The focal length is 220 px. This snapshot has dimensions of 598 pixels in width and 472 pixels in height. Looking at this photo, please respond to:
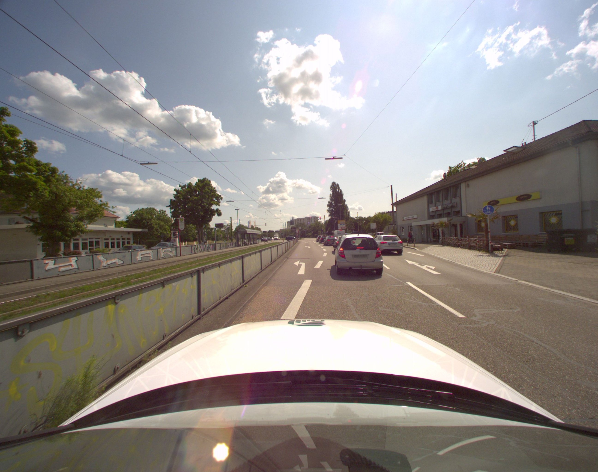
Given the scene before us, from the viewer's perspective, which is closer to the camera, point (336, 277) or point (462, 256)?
point (336, 277)

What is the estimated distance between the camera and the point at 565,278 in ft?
22.7

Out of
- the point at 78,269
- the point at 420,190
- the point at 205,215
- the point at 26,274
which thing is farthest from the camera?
the point at 205,215

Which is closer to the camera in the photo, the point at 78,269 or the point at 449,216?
the point at 78,269

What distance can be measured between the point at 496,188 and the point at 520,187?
2.26 meters

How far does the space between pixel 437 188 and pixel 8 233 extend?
4817 centimetres

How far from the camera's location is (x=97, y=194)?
26.2m

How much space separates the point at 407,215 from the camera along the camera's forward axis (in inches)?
1461

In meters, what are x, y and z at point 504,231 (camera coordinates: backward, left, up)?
(-19.42, -17.48, 0.29)

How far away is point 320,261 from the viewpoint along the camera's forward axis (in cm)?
1341

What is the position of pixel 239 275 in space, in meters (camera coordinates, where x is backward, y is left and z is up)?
(-6.22, 1.77, -1.11)

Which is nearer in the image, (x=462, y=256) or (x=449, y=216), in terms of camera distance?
(x=462, y=256)

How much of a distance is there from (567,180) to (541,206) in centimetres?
222

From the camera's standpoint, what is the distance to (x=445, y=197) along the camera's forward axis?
1070 inches

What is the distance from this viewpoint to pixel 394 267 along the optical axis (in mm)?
10551

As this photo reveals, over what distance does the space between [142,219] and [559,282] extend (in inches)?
2615

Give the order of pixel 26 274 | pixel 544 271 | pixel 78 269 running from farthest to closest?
pixel 78 269 > pixel 26 274 > pixel 544 271

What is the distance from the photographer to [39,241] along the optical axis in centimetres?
2369

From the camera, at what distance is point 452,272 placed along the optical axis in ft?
28.7

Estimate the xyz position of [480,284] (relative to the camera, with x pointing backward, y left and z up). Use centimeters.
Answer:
(-660, -522, -146)

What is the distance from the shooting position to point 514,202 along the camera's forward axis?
18.3m

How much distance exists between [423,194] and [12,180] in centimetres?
3979

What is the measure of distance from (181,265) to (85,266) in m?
4.34
